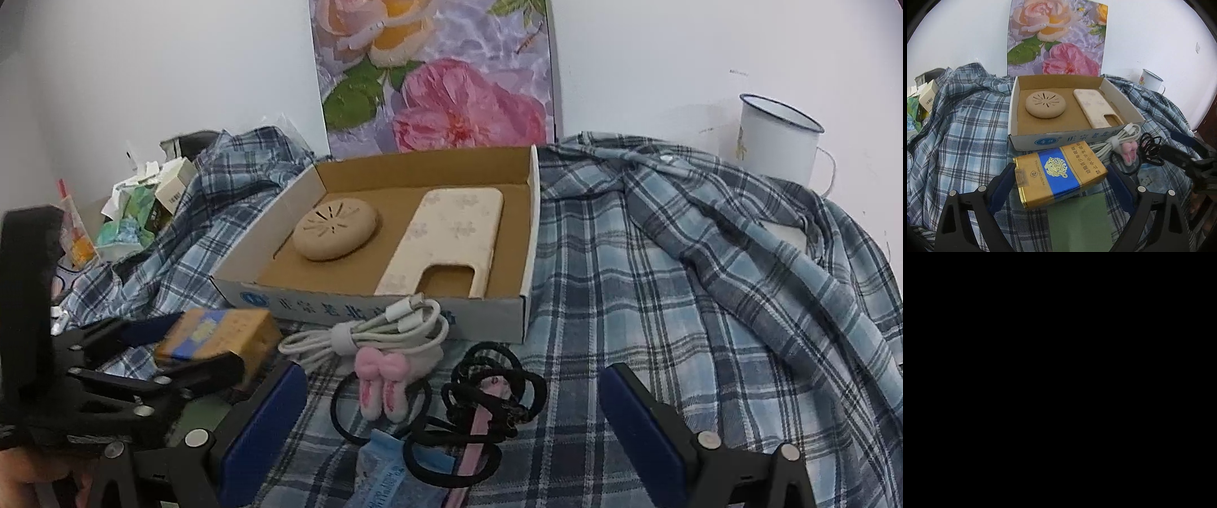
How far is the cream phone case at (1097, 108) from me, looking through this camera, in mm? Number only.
238
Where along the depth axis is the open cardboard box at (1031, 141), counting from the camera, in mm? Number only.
147
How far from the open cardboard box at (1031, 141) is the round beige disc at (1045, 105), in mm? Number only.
92
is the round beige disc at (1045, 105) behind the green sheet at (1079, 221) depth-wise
Yes.
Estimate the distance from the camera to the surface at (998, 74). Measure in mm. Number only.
334
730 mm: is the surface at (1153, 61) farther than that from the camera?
No.
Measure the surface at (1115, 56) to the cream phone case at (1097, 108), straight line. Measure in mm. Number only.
310
